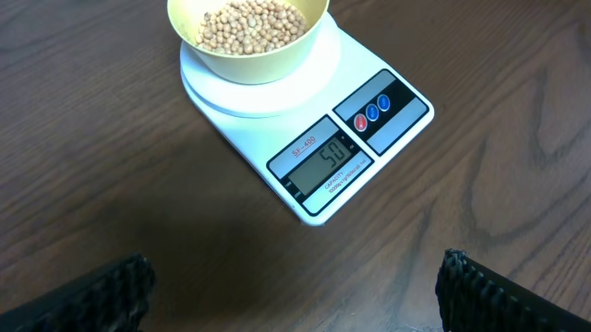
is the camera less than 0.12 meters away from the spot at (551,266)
No.
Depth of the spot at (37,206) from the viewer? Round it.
About 0.24 meters.
